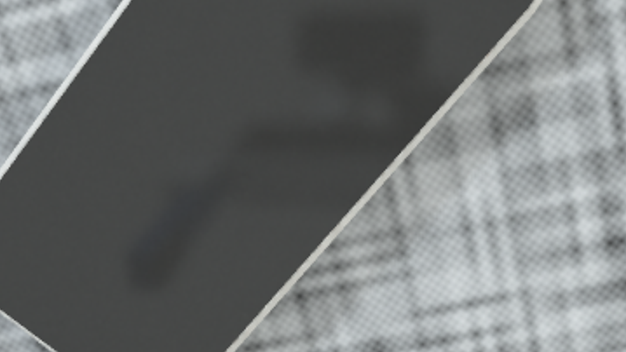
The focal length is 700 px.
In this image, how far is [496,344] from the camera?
18.5cm

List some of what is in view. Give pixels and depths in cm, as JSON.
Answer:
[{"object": "phone", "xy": [234, 131], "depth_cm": 17.1}]

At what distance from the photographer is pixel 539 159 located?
17.6 cm

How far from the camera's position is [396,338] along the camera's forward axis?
0.19 m

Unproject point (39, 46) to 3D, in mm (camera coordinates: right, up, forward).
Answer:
(-68, 32, 179)

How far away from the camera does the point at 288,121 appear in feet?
0.56

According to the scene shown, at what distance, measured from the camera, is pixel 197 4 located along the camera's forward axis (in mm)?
167

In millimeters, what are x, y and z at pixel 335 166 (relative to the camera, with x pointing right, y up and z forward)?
(6, 2, 171)

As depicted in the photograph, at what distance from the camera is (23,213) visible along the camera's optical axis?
178 millimetres

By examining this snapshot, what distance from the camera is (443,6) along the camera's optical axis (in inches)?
6.42

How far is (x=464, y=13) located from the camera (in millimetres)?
163
